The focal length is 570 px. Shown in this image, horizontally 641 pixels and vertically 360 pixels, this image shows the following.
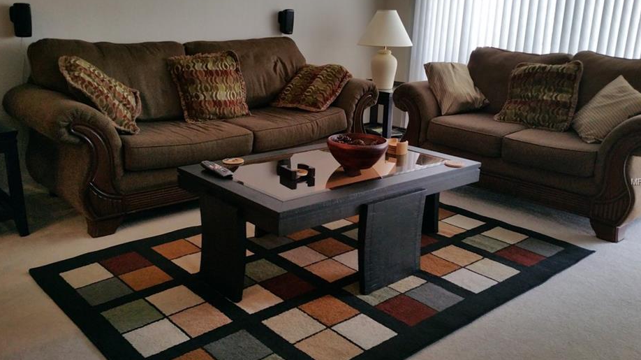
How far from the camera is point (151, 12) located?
3.92 metres

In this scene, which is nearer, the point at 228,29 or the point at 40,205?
the point at 40,205

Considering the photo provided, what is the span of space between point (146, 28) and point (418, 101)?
76.2 inches

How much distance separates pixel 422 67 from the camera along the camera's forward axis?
17.5 ft

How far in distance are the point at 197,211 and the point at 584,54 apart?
2671 millimetres

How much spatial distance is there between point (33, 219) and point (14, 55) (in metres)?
1.01

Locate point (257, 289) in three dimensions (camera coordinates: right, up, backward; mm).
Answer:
(-271, -466, -2443)

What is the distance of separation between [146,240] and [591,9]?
3.47 m

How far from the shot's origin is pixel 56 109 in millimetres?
2715

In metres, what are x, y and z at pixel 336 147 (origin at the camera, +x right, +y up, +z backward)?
(0.07, 0.15, -2.56)

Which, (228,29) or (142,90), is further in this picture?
(228,29)

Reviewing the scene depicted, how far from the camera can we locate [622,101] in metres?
3.27

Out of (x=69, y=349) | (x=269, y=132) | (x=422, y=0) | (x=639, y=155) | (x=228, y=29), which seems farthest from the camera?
(x=422, y=0)

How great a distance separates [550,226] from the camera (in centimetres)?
332

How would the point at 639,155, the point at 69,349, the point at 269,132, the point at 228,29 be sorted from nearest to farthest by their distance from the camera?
the point at 69,349
the point at 639,155
the point at 269,132
the point at 228,29

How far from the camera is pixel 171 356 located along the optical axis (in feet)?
6.41

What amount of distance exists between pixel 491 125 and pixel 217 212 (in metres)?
2.08

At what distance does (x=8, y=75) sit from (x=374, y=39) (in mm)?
2614

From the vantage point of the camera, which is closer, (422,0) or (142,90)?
(142,90)

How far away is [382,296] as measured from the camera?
2418 millimetres

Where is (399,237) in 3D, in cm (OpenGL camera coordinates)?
(34, -25, -249)

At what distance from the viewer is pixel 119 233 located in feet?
9.85

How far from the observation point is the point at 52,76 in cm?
320
